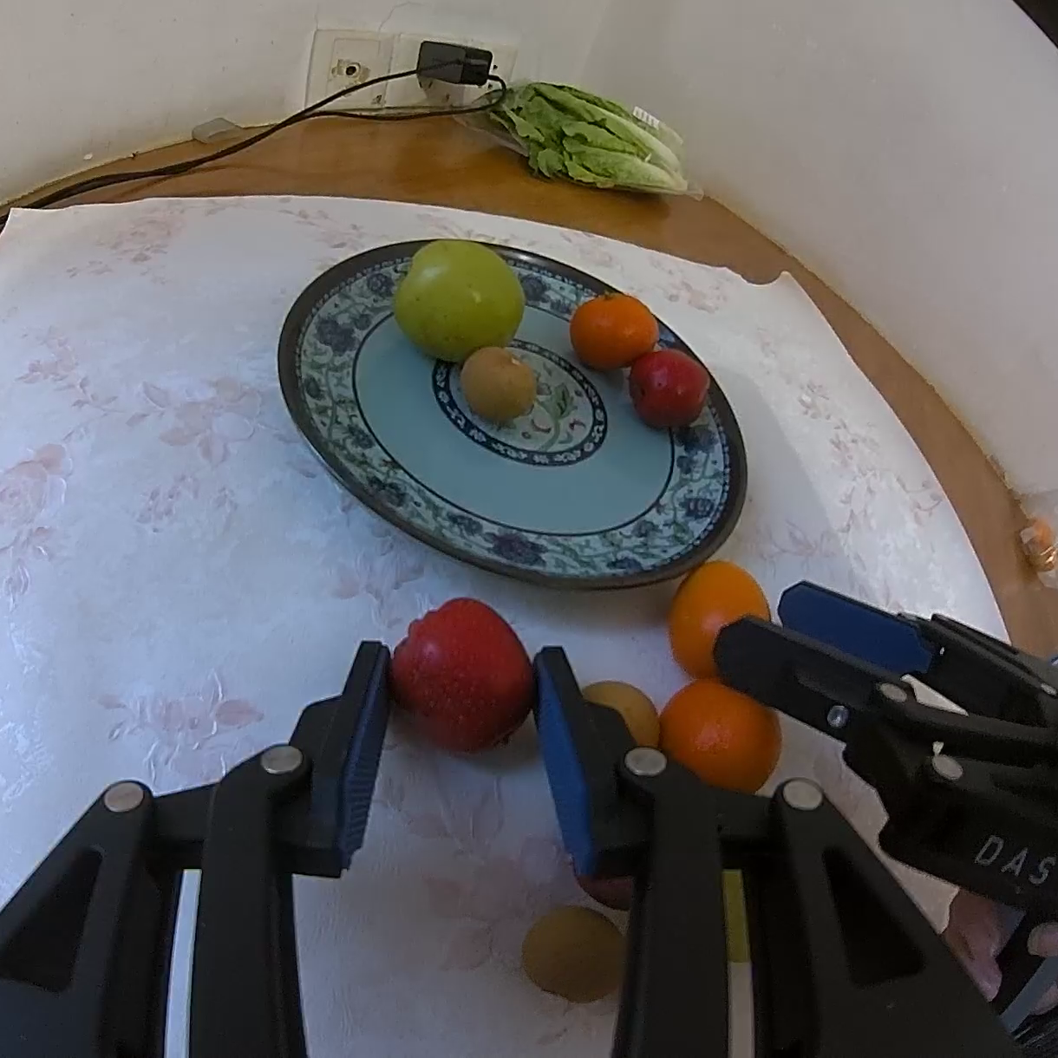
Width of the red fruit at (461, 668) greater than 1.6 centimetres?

yes

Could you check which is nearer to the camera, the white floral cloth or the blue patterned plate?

The white floral cloth is closest.

